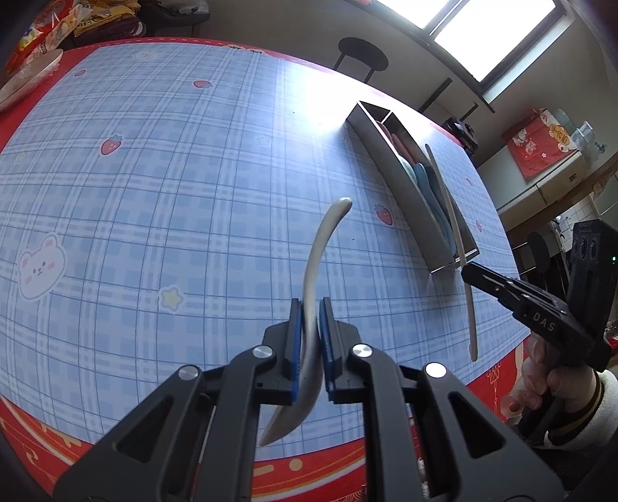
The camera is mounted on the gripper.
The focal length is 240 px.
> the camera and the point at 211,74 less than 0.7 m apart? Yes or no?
Yes.
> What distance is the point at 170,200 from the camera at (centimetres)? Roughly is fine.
Approximately 18 cm.
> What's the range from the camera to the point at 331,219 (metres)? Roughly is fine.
Approximately 0.14 m.
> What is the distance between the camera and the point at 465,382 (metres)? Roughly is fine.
Approximately 0.23 m.
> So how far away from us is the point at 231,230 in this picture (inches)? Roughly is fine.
Approximately 8 in.
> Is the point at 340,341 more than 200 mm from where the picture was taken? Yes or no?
No.
